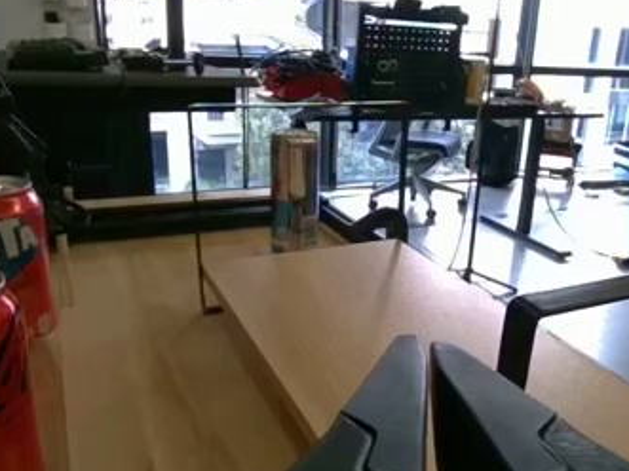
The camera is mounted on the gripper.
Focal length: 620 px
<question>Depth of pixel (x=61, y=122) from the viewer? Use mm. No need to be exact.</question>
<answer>1121mm.</answer>
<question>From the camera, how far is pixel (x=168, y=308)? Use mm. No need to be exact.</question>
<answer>573mm.</answer>
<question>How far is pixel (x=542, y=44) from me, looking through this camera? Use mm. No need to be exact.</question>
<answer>4571mm.</answer>
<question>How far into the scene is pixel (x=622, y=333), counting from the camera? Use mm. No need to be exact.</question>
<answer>2415mm.</answer>
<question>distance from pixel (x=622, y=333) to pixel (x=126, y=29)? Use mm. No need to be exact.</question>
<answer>2592mm.</answer>
